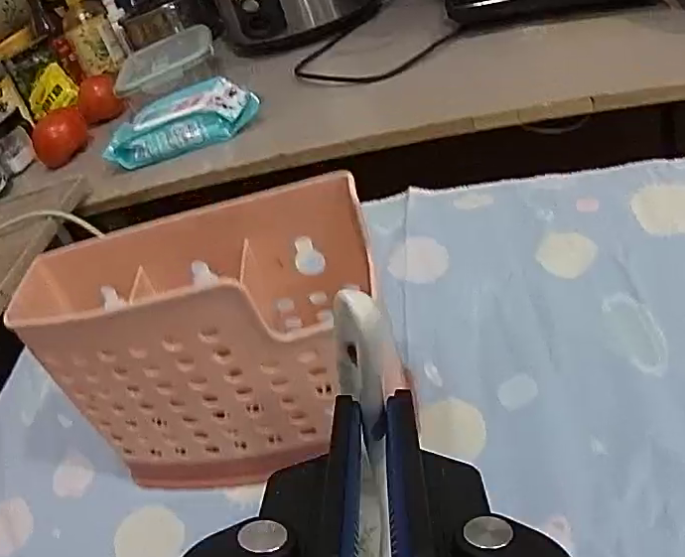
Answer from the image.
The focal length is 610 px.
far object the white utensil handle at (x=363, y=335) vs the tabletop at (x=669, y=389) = The tabletop
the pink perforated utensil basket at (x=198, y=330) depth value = 0.27 m
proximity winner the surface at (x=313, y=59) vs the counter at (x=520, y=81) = The counter at (x=520, y=81)
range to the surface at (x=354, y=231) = 0.31 m
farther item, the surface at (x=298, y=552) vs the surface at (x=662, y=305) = The surface at (x=662, y=305)
